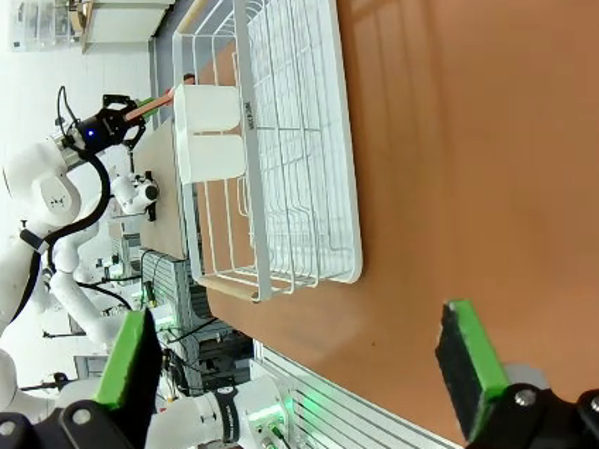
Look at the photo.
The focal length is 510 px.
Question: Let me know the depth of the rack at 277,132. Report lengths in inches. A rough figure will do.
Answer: Roughly 29 inches.

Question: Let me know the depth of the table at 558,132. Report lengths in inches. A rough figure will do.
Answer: Roughly 14 inches.

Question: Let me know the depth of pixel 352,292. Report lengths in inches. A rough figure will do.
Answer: Roughly 26 inches.

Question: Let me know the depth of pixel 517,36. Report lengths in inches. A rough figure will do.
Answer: Roughly 15 inches.

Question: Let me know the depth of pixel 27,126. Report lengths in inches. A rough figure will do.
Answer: Roughly 147 inches.

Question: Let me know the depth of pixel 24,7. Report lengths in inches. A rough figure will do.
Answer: Roughly 142 inches.

